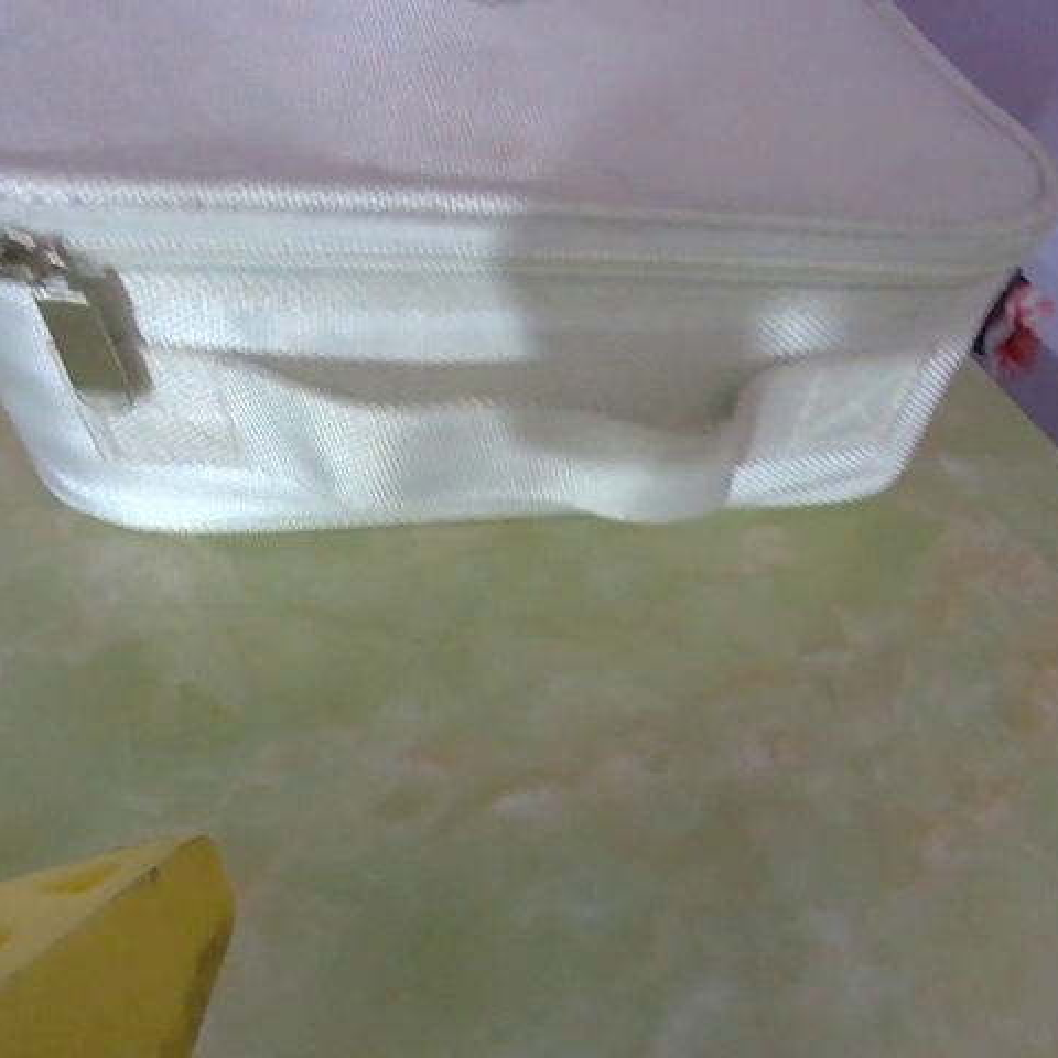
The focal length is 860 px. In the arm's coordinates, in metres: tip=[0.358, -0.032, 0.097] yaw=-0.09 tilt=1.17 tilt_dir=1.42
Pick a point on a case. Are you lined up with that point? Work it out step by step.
Case: at (479, 265)
Going straight down, the gripper lands at: (587, 1042)
Offset right in the image ≈ -0.032 m
Offset up in the image ≈ 0.113 m
Image right, in the arm's axes = (cos(yaw), sin(yaw)) = (cos(-0.09), sin(-0.09)) = (0.996, -0.090)
Image up, in the arm's axes = (-sin(yaw), cos(yaw)) = (0.090, 0.996)
Move = offset right * image right + offset up * image up = -0.032 * (0.996, -0.090) + 0.113 * (0.090, 0.996) = (-0.022, 0.115) m
New position = tip + move = (0.358, -0.032) + (-0.022, 0.115) = (0.336, 0.083) m
Length of the move = sqrt((-0.022)^2 + 0.115^2) = 0.117 m
Lined up (within 0.02 m)? 0.117 >= 0.02, so no
